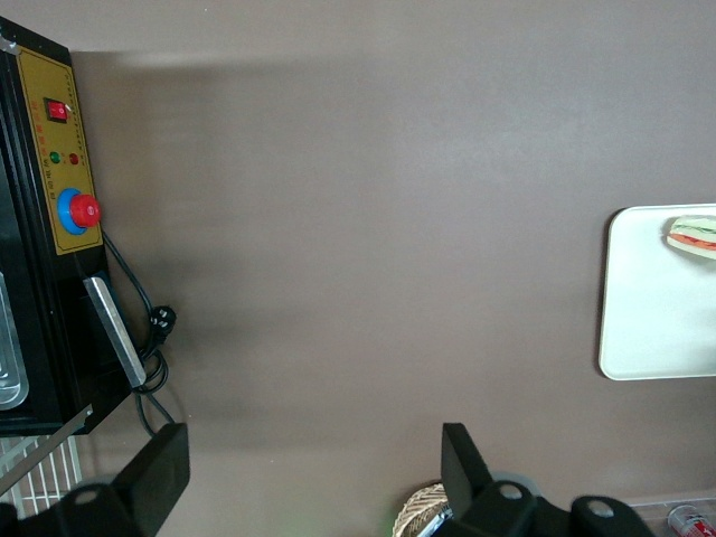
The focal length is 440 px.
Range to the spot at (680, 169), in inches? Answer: The spot at (680, 169) sits about 23.2 in away.
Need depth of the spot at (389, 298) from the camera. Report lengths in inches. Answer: Around 24.5 in.
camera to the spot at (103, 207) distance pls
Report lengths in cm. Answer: The depth is 57.9 cm.
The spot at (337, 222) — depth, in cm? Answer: Its depth is about 59.6 cm.
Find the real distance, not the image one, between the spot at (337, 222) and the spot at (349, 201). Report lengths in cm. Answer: The distance is about 3.2 cm.
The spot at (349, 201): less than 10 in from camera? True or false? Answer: False
